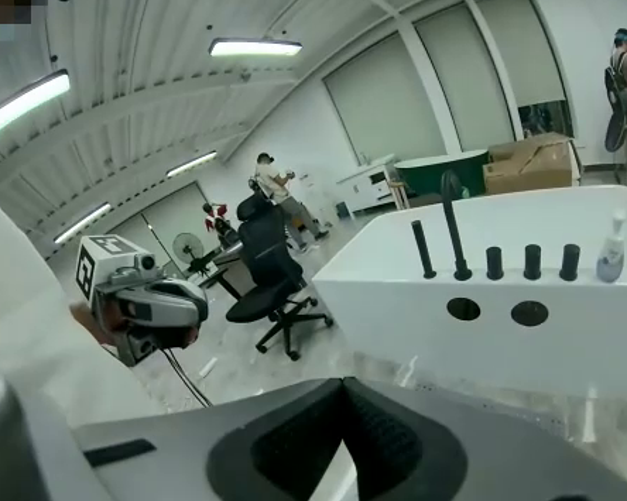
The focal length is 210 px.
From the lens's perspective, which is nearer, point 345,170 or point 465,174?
point 465,174

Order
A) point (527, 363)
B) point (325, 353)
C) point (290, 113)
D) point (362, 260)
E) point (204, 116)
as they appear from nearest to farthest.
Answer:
point (527, 363) → point (362, 260) → point (325, 353) → point (204, 116) → point (290, 113)

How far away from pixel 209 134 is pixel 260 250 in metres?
4.113

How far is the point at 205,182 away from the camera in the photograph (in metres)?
5.956

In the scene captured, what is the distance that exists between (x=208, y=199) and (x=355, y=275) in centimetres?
619.5

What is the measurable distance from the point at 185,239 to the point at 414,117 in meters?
5.360

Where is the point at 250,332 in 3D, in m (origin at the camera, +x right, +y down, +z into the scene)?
(-0.663, 0.830, 2.086)

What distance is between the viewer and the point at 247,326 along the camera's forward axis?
2.227 meters

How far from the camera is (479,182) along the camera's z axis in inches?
88.02

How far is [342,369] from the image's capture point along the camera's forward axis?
115.0cm

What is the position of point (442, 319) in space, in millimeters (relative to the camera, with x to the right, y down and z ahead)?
(447, 235, 634)

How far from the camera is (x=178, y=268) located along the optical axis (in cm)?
475.7

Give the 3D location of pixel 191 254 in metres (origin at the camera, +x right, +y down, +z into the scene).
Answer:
(-2.975, 0.054, 4.951)

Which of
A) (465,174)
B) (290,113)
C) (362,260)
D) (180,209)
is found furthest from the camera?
(180,209)

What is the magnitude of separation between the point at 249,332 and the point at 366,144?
3.565m

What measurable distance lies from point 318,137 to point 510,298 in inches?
171.57

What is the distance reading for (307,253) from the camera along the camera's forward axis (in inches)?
133.85

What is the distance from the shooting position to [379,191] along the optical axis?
3.463 m

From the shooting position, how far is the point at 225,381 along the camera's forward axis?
5.146 ft

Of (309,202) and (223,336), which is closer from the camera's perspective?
(223,336)

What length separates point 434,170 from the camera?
2475 mm

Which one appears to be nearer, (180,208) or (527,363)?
(527,363)

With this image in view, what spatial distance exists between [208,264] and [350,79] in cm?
497.8
